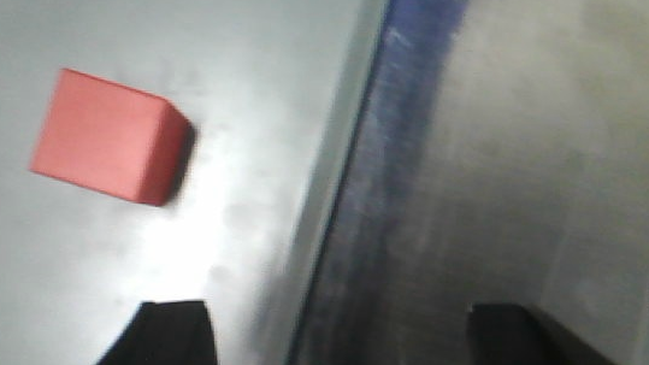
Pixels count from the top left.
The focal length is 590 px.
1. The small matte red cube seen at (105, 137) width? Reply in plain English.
3.5 cm or so.
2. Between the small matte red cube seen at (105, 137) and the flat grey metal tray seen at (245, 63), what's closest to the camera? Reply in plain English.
The small matte red cube is closer.
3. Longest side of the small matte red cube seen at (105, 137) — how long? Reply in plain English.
5.8 cm.
